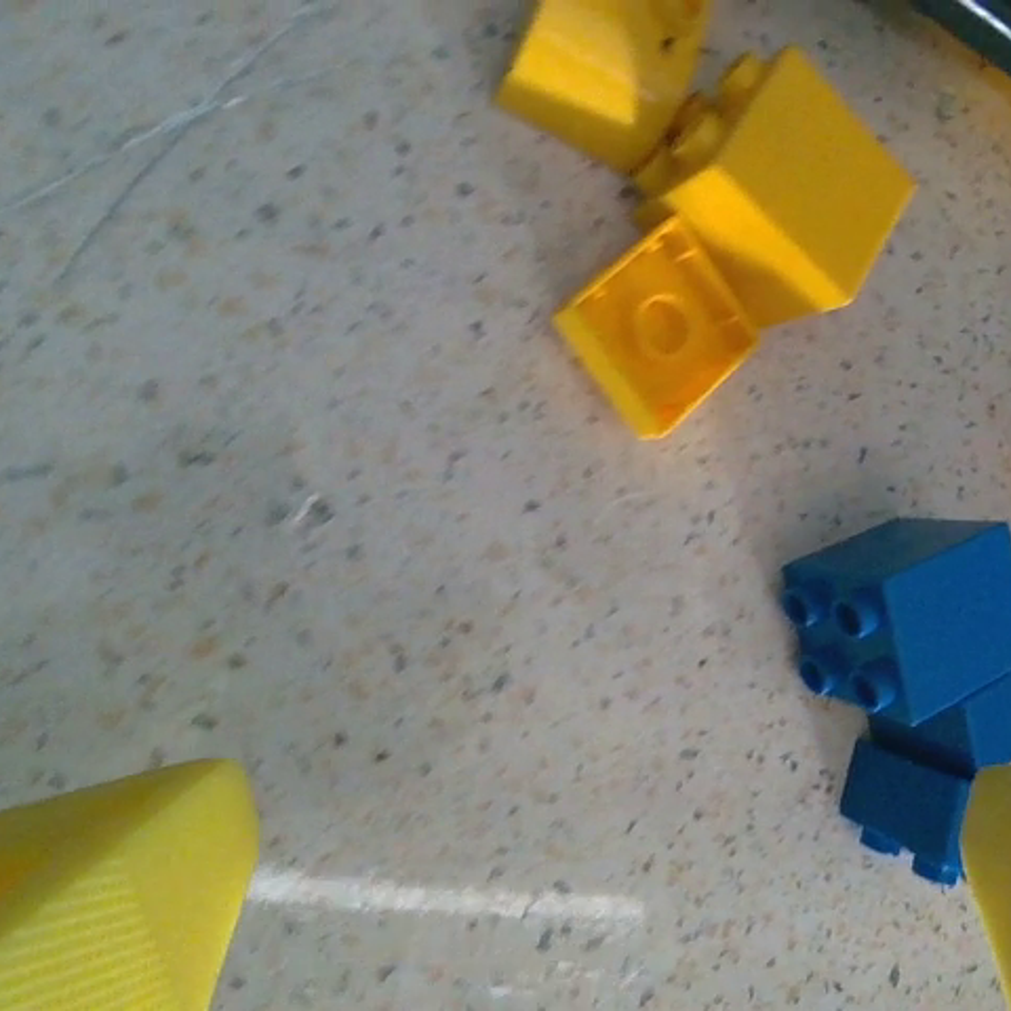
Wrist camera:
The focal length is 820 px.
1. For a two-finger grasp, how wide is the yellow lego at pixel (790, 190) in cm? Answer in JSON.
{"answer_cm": 5}
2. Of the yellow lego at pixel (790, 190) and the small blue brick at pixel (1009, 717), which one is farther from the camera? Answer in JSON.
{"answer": "small blue brick"}
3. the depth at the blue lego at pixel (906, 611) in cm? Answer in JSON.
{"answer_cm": 16}
